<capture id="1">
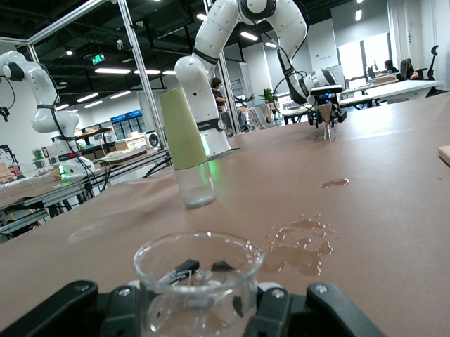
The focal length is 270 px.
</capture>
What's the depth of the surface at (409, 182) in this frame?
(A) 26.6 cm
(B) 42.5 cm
(B) 42.5 cm
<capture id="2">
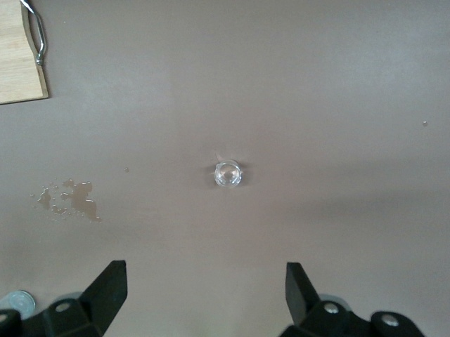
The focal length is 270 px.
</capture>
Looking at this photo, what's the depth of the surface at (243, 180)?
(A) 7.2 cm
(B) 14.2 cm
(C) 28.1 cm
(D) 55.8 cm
(D) 55.8 cm
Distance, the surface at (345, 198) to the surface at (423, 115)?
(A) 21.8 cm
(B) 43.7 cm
(A) 21.8 cm
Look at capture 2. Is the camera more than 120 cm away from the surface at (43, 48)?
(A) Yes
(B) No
(B) No
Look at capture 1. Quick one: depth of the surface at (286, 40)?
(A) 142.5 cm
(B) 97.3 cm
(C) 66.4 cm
(B) 97.3 cm
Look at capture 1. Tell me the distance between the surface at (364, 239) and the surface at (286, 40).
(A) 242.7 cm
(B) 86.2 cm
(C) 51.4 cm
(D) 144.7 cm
(B) 86.2 cm
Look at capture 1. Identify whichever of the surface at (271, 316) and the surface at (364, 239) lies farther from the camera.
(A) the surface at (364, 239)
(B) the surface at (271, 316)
(A) the surface at (364, 239)
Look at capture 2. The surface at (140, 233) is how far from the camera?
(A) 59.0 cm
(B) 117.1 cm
(A) 59.0 cm
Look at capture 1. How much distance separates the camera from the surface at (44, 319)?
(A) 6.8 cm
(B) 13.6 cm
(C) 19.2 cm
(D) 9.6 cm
(D) 9.6 cm
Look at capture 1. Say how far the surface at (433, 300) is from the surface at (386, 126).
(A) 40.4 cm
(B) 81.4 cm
(B) 81.4 cm
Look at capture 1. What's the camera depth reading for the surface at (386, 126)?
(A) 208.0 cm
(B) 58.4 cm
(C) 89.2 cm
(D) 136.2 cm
(C) 89.2 cm
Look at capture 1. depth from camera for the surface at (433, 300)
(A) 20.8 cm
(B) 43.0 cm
(A) 20.8 cm
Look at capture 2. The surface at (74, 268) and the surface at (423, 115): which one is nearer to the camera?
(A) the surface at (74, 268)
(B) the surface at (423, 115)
(B) the surface at (423, 115)
